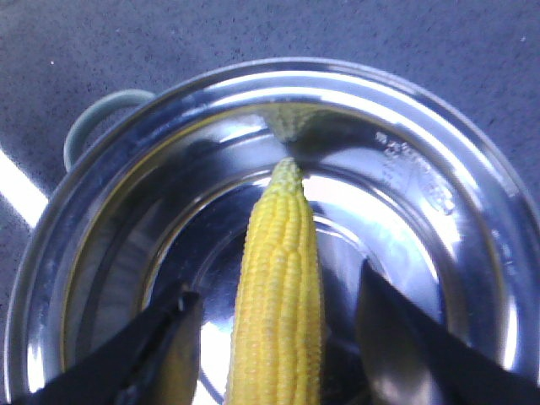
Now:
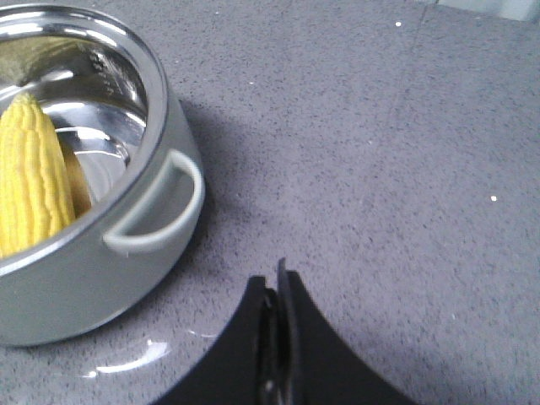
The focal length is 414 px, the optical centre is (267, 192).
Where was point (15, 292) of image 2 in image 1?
out of view
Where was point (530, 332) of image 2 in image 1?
out of view
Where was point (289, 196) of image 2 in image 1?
out of view
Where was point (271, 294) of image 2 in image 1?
on the gripper
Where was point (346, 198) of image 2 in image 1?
out of view
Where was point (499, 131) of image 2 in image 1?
out of view
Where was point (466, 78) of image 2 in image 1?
out of view
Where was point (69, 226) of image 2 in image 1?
out of view
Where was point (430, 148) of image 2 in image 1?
out of view
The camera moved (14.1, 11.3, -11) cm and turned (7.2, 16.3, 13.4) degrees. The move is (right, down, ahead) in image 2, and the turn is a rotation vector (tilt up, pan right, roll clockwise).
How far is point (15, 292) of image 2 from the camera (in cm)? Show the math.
In image 1: out of view, so can't triangulate
Depth by eye ≈ 23.0 cm
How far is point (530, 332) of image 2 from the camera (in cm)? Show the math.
In image 1: out of view, so can't triangulate
Depth by eye ≈ 31.9 cm
